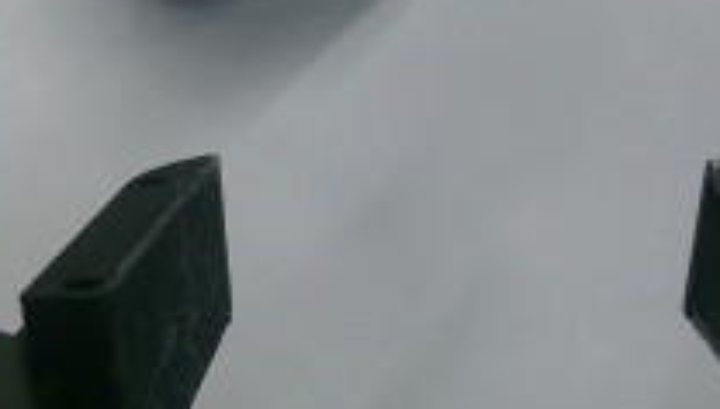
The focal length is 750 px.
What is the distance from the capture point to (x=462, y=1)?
244mm

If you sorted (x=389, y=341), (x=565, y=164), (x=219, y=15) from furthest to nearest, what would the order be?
(x=219, y=15) > (x=565, y=164) > (x=389, y=341)

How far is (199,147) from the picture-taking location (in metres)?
0.22

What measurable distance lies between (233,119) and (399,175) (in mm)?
52

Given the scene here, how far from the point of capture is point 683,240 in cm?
20.3

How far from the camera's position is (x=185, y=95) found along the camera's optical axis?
8.96 inches

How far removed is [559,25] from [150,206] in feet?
0.59

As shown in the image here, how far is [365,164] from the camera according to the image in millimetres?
216

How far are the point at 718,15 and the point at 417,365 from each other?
155mm

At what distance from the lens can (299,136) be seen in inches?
8.70

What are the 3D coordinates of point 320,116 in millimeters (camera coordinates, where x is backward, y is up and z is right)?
(-224, 26, -11)

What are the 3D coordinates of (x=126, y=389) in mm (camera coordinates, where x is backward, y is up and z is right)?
(-79, -19, -24)

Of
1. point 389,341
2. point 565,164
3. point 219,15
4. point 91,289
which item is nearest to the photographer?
point 91,289

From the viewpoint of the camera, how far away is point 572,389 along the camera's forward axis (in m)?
0.18

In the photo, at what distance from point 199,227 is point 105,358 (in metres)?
0.03

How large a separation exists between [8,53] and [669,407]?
8.42 inches

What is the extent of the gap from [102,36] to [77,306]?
0.597ft

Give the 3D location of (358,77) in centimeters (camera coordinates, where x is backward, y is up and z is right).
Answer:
(-23.0, 3.8, 0.0)

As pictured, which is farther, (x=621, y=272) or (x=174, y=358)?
(x=621, y=272)

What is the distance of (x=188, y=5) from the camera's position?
0.803 ft

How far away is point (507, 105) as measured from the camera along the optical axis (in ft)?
0.74

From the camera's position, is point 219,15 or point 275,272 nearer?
point 275,272

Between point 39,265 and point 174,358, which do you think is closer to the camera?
point 174,358
